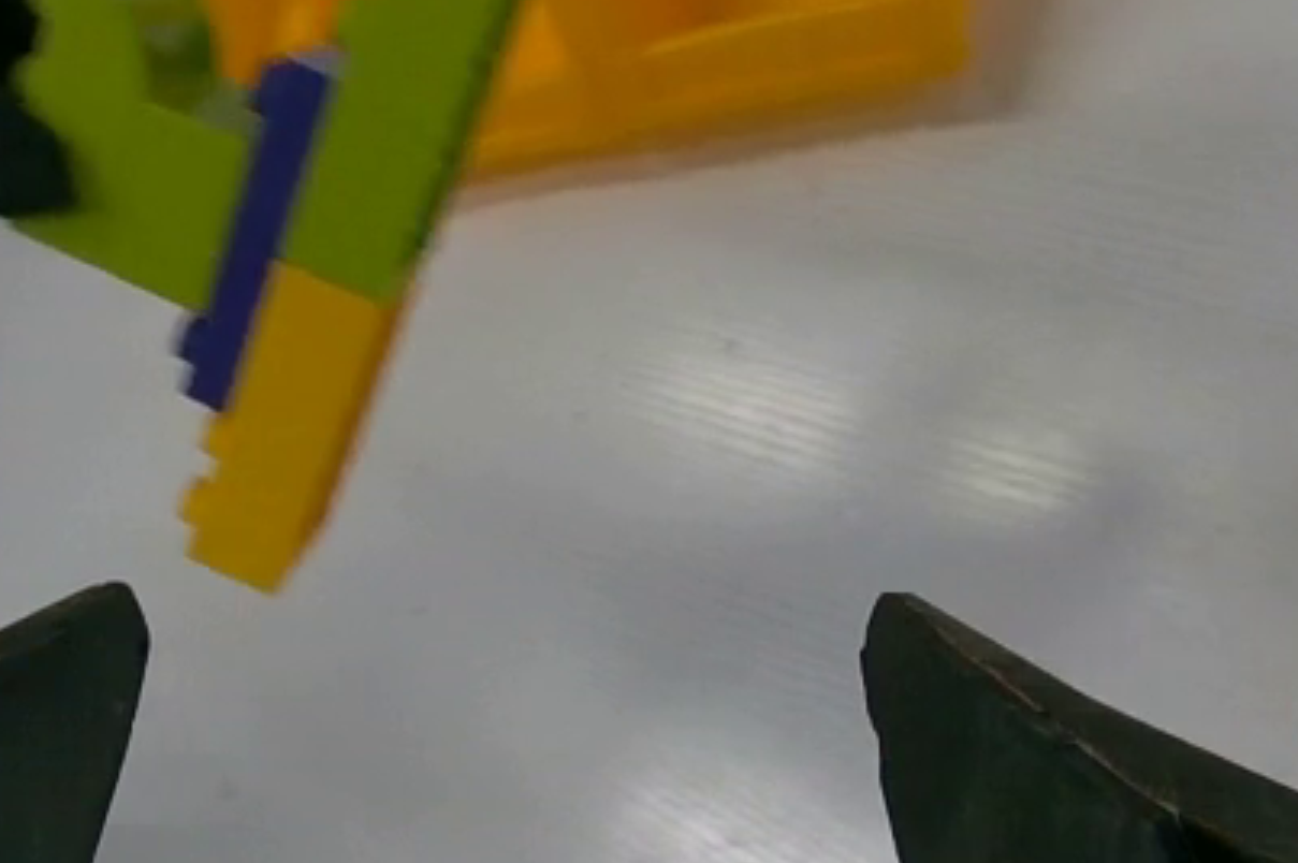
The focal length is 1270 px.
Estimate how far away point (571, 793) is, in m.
0.429
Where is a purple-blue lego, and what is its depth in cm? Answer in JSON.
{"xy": [294, 91], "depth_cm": 19.5}
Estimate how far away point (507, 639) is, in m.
0.459
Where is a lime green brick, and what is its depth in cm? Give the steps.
Pixel: (120, 75)
Opposite edges: (56, 130), (249, 130)
Span in pixels = 249 - 56 = 193 px
Physical span ~ 3.3 cm
Depth = focal length * physical span / span in pixels = 1270 * 3.3 / 193 = 21.7 cm
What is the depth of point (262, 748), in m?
0.522
